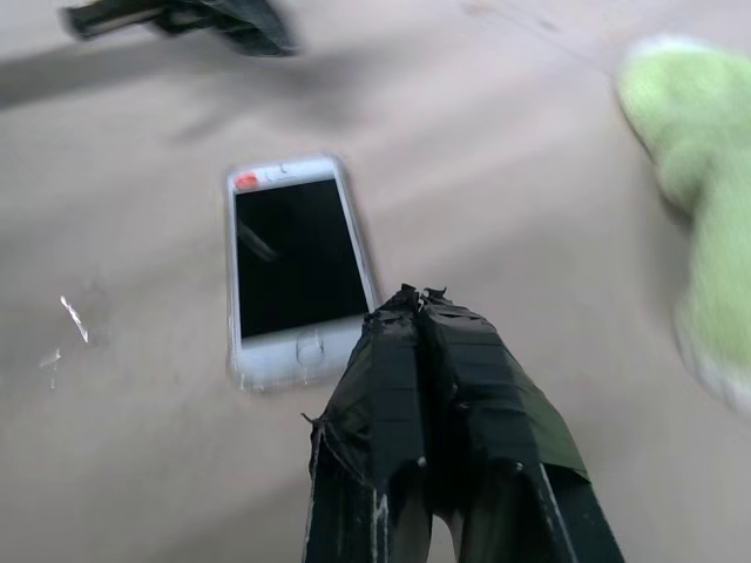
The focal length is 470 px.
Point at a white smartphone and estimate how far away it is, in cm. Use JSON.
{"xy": [300, 292], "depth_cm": 20.1}
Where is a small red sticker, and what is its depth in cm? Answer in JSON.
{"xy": [247, 181], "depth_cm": 24.7}
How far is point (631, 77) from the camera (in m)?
0.295
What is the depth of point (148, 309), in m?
0.201
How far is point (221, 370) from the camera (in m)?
0.183
